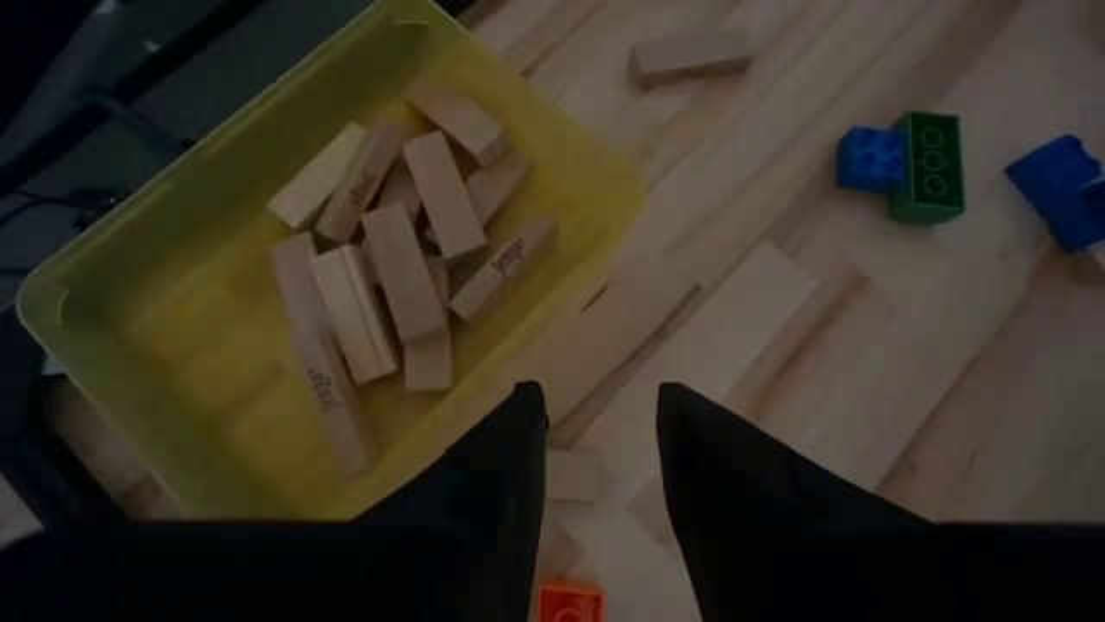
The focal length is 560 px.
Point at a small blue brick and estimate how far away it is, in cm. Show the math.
Location: (872, 147)
Endpoints: (870, 190), (873, 128)
Apparent size = √((873 − 870)² + (190 − 128)²) = 62 px
Physical size ≈ 3.8 cm
Depth = focal length × physical size ÷ apparent size = 560 × 3.8 ÷ 62 = 34.3 cm
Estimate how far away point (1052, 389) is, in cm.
32.1
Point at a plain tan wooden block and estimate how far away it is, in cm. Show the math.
Location: (297, 201)
Endpoints: (283, 219), (362, 141)
Apparent size = √((362 − 283)² + (219 − 141)²) = 111 px
Physical size ≈ 6.4 cm
Depth = focal length × physical size ÷ apparent size = 560 × 6.4 ÷ 111 = 32.3 cm
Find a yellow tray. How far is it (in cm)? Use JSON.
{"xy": [151, 310], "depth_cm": 31.9}
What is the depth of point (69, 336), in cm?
26.9
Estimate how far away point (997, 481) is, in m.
0.31
